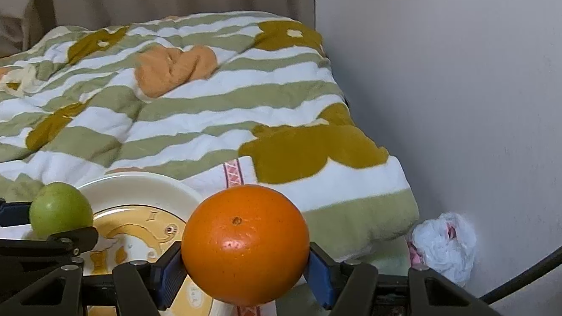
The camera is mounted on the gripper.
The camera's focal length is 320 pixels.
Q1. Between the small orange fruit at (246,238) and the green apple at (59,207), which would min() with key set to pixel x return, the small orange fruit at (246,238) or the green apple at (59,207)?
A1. the green apple

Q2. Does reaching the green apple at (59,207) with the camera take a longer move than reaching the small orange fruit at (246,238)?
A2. yes

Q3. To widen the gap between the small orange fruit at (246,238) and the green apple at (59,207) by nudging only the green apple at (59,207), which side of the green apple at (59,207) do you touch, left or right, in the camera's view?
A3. right

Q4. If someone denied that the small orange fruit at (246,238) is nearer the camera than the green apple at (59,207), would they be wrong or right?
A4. wrong

